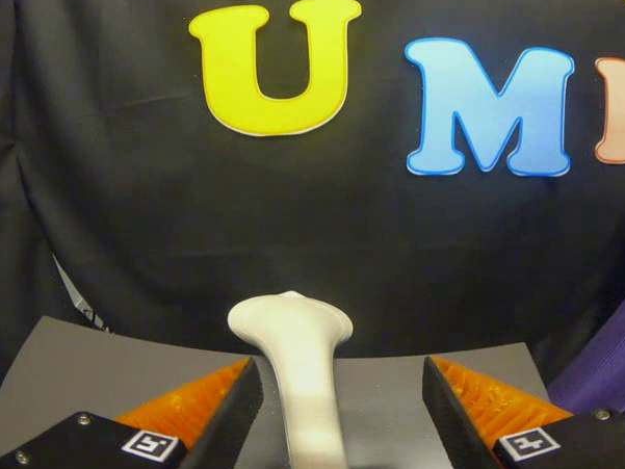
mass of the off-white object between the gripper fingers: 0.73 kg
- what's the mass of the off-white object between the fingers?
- 0.73 kg
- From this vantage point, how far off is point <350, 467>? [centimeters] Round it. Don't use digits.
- Twenty centimetres.
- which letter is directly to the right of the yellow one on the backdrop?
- The blue M is directly to the right of the yellow letter.
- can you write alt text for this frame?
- A gripper with orange finger pads reaches toward a pale, flared-end object in front of a dark cloth with colorful letters.
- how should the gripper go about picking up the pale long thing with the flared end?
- close the fingers around its narrow shaft
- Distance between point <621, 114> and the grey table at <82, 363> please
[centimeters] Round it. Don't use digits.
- One hundred three centimetres.
